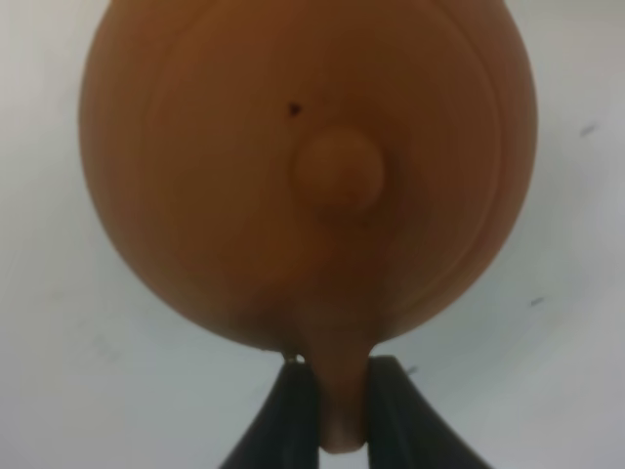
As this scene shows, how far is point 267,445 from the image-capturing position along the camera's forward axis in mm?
85

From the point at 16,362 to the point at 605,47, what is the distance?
0.29 metres

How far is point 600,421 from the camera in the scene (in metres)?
0.32

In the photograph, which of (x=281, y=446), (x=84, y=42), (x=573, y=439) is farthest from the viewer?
(x=573, y=439)

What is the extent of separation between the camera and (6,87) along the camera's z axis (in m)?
0.23

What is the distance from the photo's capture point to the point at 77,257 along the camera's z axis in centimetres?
25.6

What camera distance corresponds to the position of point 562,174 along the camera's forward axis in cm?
27.8

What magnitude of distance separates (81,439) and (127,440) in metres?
0.02

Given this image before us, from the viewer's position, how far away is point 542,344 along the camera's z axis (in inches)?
11.96

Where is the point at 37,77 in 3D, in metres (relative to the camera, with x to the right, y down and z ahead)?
(-0.108, -0.062, 0.234)

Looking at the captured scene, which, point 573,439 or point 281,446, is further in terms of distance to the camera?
point 573,439

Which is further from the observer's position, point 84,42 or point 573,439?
point 573,439

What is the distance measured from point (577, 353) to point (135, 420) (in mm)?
222

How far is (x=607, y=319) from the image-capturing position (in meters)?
0.31

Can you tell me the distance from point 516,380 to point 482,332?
0.03 metres

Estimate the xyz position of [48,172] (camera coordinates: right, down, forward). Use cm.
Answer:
(-10.8, -2.6, 24.4)

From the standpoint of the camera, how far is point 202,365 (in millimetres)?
278
